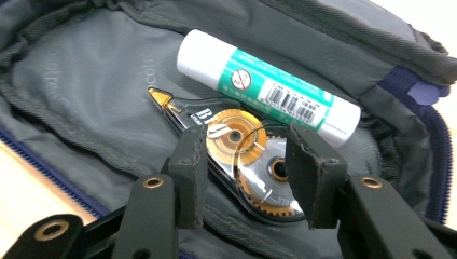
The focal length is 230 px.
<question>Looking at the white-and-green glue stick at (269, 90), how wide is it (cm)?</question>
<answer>~2.3 cm</answer>
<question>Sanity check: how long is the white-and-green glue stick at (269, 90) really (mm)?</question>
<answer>~96 mm</answer>
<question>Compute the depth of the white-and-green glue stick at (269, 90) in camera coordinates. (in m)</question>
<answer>~0.115 m</answer>
